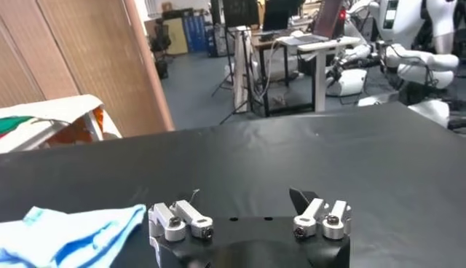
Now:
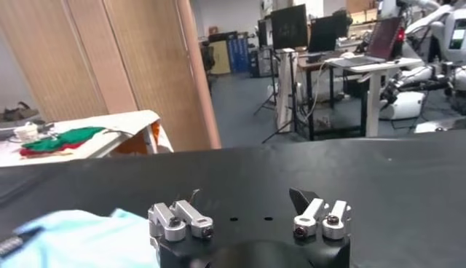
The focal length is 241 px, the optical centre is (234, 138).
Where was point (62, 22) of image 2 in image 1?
out of view
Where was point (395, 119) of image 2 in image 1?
[343, 95]
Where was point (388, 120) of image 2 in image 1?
[337, 96]
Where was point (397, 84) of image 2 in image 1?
[341, 62]
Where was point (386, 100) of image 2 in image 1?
[332, 78]
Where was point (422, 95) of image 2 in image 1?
[365, 72]
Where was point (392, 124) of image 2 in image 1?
[340, 100]
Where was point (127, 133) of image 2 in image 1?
[62, 121]
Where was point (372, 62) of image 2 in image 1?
[317, 40]
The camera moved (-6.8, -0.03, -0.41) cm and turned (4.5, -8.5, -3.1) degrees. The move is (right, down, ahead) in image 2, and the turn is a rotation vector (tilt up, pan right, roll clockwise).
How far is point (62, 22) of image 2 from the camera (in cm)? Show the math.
In image 1: out of view, so can't triangulate
Depth by eye ≈ 188.5 cm
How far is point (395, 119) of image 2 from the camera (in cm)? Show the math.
In image 1: (343, 95)
Lens distortion: small
Without the rotation = (343, 95) rotated by (-4.5, 8.5, 3.1) degrees = (390, 119)
Disparity in x = 390 - 395 = -5 px, too small to triangulate
Depth by eye ≈ 246.5 cm
